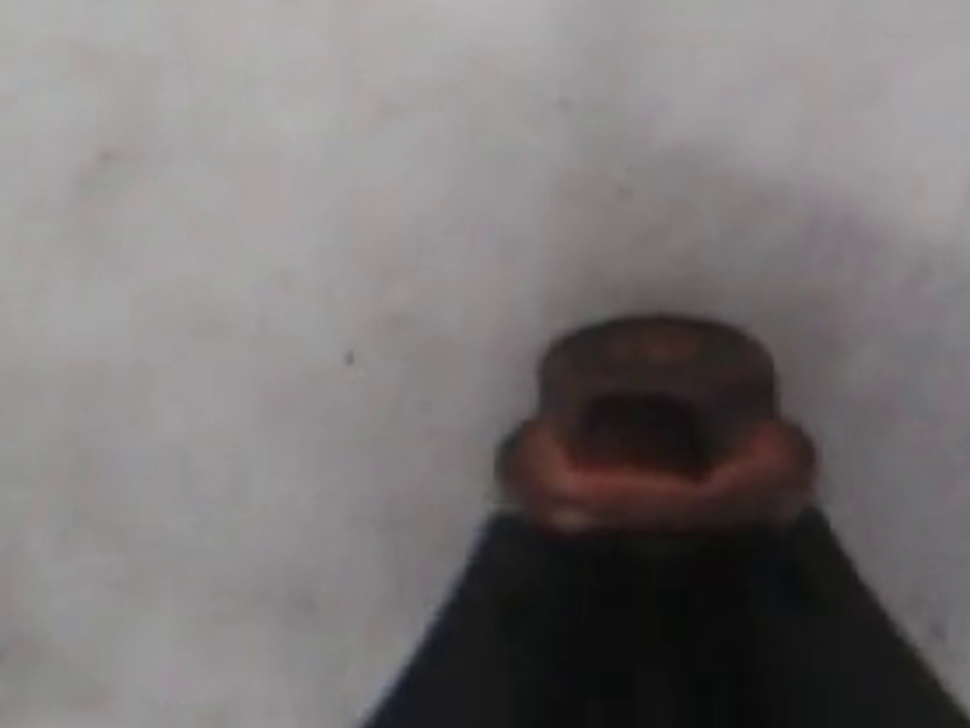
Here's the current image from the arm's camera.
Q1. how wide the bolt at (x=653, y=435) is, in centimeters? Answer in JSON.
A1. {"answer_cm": 1.6}

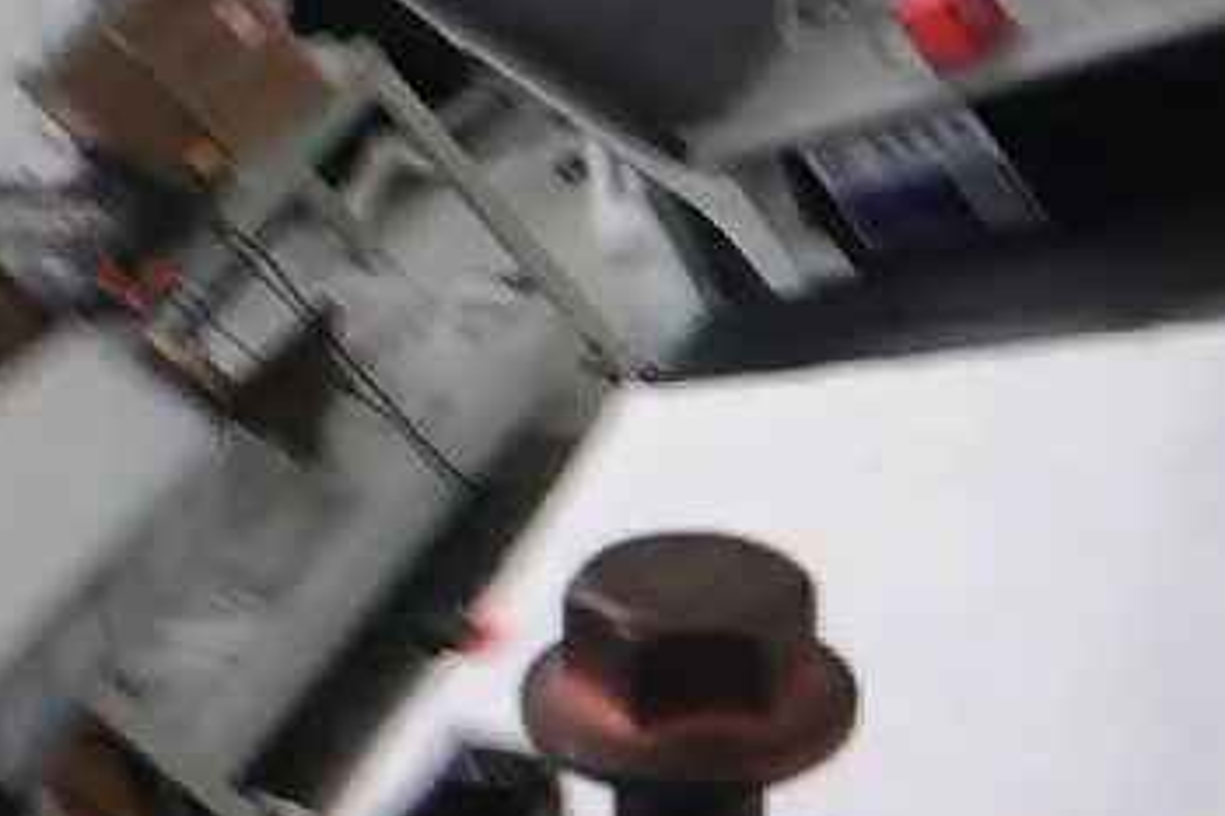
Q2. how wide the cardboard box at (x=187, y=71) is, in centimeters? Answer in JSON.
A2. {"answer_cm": 26.5}

